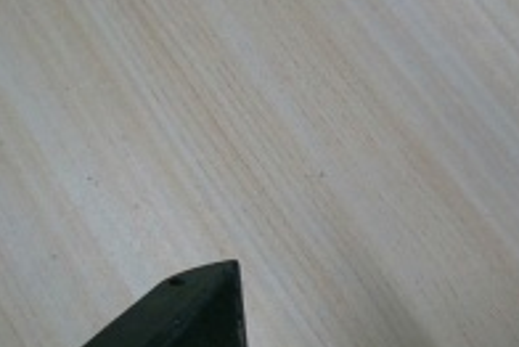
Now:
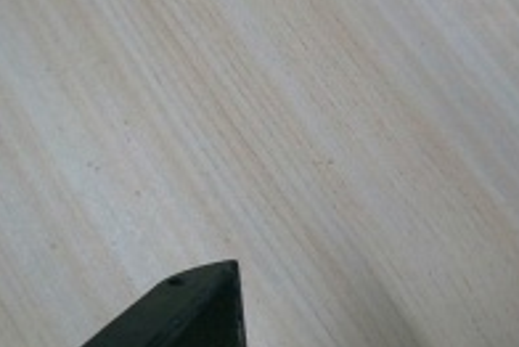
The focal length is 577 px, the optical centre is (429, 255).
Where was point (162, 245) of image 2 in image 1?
[159, 255]
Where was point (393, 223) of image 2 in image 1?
[381, 234]
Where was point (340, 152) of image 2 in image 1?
[330, 165]
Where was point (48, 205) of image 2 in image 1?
[50, 218]
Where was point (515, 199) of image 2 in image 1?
[498, 210]
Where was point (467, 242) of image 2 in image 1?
[452, 251]
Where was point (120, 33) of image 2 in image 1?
[120, 53]
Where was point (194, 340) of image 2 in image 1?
on the gripper
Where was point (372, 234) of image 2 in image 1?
[361, 244]
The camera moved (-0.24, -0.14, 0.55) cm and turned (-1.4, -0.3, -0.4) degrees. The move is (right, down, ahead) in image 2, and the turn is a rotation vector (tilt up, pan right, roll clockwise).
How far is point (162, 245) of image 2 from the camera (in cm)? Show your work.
Match in image 1: (159, 255)
Lens distortion: small
Without the rotation = (159, 255) rotated by (1.4, 0.3, 0.4) degrees = (163, 239)
Shift in y = 239 - 245 = -6 px, too small to triangulate
Depth by eye ≈ 13.9 cm
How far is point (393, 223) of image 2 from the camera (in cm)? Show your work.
Match in image 1: (381, 234)
Lens distortion: small
Without the rotation = (381, 234) rotated by (1.4, 0.3, 0.4) degrees = (384, 220)
Shift in x = 384 - 393 = -9 px, too small to triangulate
Depth by eye ≈ 13.7 cm
